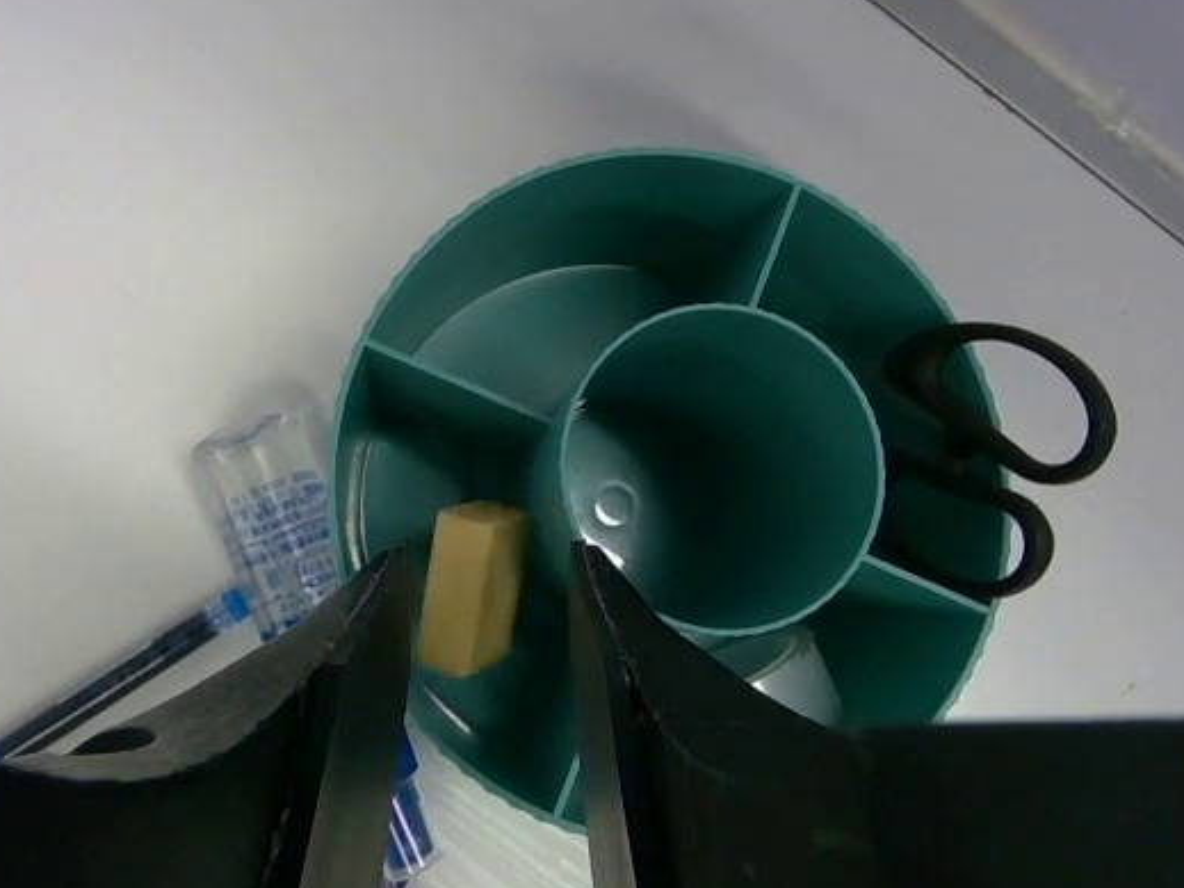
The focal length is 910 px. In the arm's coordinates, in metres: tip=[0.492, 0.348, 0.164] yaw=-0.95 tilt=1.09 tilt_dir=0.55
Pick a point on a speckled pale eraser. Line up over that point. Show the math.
Speckled pale eraser: at (473, 590)
Spot straight below the gripper: (472, 580)
Offset right in the image ≈ 0.001 m
Offset up in the image ≈ -0.002 m
Image right, in the arm's axes = (cos(yaw), sin(yaw)) = (cos(-0.95), sin(-0.95)) = (0.582, -0.813)
Image up, in the arm's axes = (-sin(yaw), cos(yaw)) = (0.813, 0.582)
Move = offset right × image right + offset up × image up = 0.001 × (0.582, -0.813) + (-0.002) × (0.813, 0.582) = (-0.001, -0.002) m
New position = tip + move = (0.492, 0.348) + (-0.001, -0.002) = (0.491, 0.346) m
Length of the move = √((-0.001)² + (-0.002)²) = 0.002 m
Lined up already (within 0.02 m)? 0.002 < 0.02, so yes
